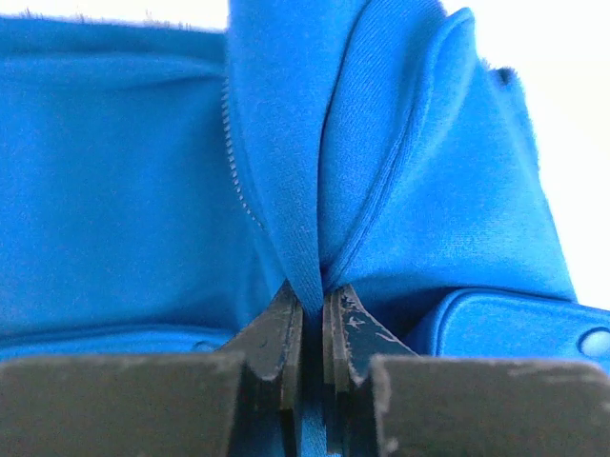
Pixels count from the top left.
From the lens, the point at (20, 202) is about 18.3 centimeters away.
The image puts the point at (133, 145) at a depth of 18.8 centimeters.
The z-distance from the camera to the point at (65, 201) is 18.6 centimeters.
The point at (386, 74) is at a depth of 12.3 centimeters.
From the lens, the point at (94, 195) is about 18.8 centimeters away.
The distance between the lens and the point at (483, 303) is 12.6 centimeters.
